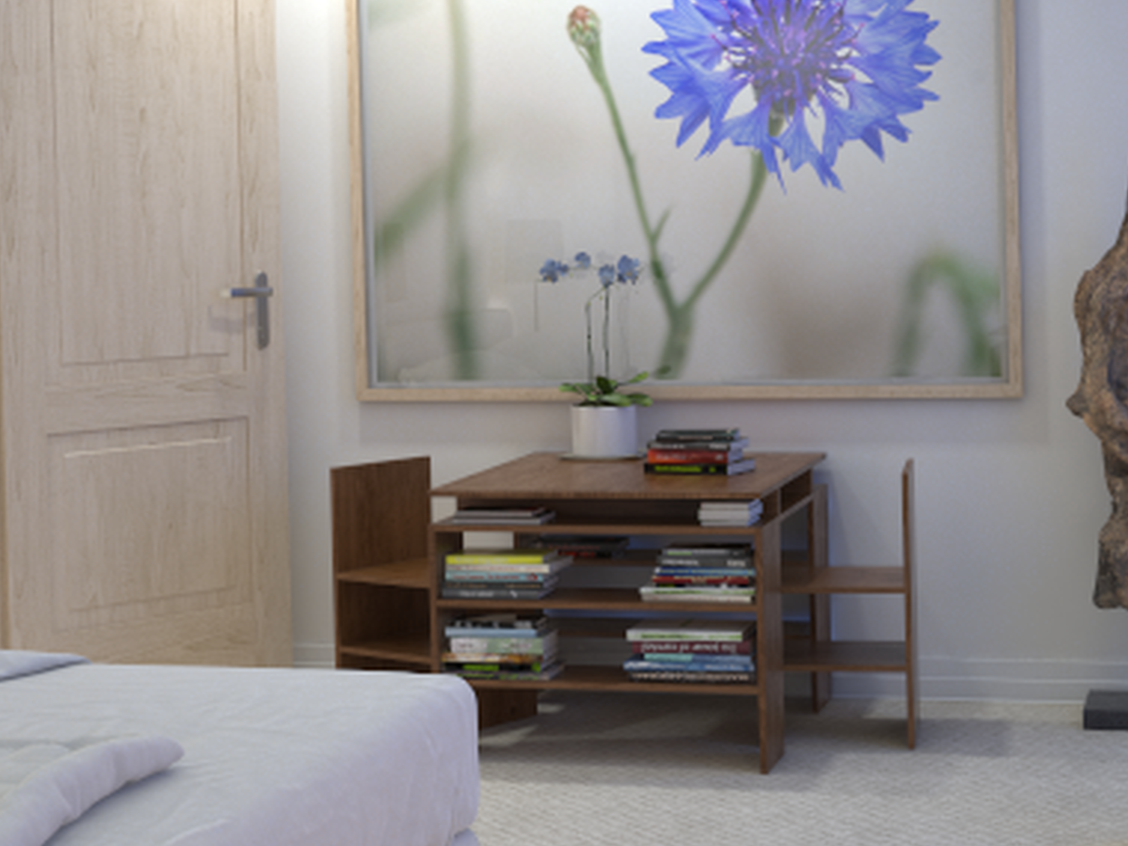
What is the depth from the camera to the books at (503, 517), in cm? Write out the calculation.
Edges: (453, 517), (553, 517)
True size parallel to the image plane ≈ 22.2 cm
Size in the image = 553 - 453 = 100 px
Focal length ≈ 2630 px
Depth = focal length · true size / size in the image = 2630 · 22.2 / 100 = 583.9 cm
